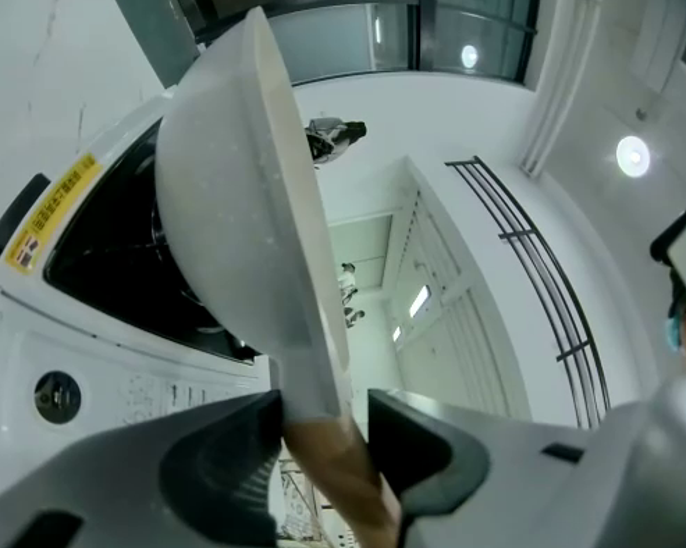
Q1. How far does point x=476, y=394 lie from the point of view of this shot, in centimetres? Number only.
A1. 237.0

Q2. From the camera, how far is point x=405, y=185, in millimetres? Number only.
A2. 3258

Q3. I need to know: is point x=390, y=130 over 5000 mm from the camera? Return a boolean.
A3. False

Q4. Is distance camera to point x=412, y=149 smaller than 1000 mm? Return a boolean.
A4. False

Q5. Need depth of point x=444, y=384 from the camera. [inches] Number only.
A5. 130.9

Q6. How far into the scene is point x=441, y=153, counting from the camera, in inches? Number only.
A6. 111.9

